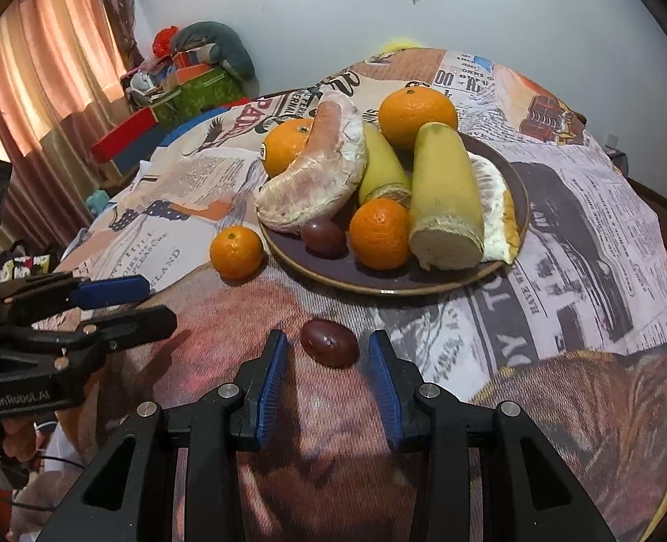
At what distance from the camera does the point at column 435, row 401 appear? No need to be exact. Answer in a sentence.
It's roughly 7 cm from the lens.
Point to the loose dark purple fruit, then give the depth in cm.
column 329, row 342, 12 cm
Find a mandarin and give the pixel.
column 237, row 252
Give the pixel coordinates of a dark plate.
column 379, row 291
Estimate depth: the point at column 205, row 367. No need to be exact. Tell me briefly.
Depth: 12 cm.
